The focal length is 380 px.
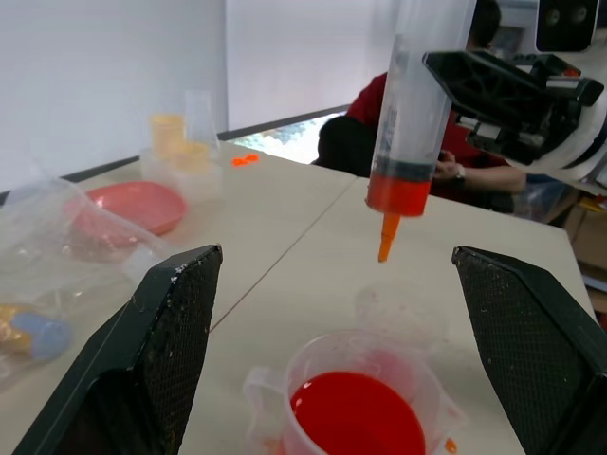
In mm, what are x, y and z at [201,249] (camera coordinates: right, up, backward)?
(-25, -5, -92)

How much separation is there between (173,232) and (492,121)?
1.377 feet

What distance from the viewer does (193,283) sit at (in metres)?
0.079

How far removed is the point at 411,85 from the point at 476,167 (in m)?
1.015

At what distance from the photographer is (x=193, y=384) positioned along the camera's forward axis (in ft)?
0.247

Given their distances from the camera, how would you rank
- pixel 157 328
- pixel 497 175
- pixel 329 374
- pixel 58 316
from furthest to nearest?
pixel 497 175, pixel 58 316, pixel 329 374, pixel 157 328

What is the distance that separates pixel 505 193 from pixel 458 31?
1009 millimetres

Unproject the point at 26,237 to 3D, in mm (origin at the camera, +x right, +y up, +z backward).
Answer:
(-297, -8, -396)

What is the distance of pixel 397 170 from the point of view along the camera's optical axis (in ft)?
0.723

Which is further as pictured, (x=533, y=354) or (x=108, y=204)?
(x=108, y=204)

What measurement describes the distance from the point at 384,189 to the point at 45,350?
29.8 centimetres

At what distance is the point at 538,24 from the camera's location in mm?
223

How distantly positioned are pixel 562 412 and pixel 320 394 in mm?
200

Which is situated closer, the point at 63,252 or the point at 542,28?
the point at 542,28

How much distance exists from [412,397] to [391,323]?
16.0 cm

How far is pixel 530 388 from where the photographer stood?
0.068 metres

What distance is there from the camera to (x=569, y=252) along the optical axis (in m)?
0.585

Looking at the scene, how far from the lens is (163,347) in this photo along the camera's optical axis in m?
0.064

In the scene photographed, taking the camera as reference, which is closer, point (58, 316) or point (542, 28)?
point (542, 28)

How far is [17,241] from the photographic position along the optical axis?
39.1 centimetres

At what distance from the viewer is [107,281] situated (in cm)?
37.9

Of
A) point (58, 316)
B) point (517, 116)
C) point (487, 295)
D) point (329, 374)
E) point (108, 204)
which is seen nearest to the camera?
point (487, 295)

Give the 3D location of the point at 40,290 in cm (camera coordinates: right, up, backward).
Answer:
(-24.2, -5.6, -33.9)
